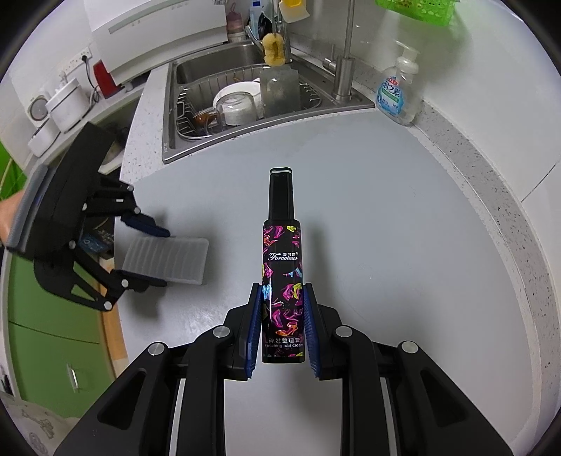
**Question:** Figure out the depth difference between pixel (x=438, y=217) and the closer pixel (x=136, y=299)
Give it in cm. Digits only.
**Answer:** 3.3

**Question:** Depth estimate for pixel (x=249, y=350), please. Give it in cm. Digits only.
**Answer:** 7.2

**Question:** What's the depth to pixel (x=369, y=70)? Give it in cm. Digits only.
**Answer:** 33.9

